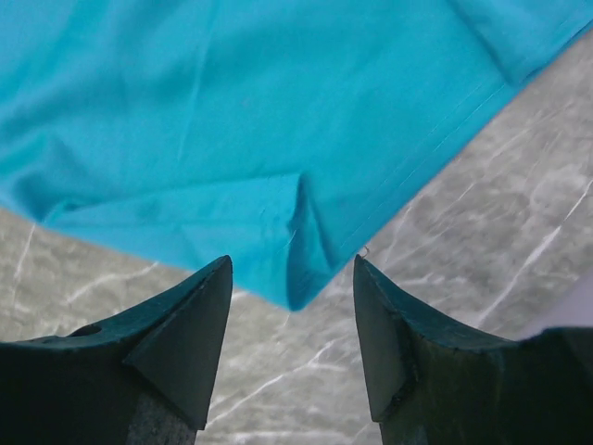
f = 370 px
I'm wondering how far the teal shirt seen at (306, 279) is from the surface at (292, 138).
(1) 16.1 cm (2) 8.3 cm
(2) 8.3 cm
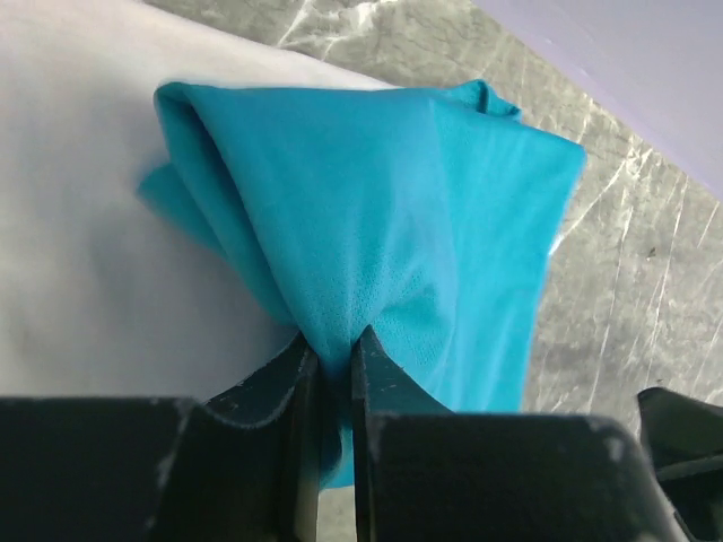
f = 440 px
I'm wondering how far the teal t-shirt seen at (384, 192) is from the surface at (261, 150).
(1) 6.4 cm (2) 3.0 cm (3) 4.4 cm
(3) 4.4 cm
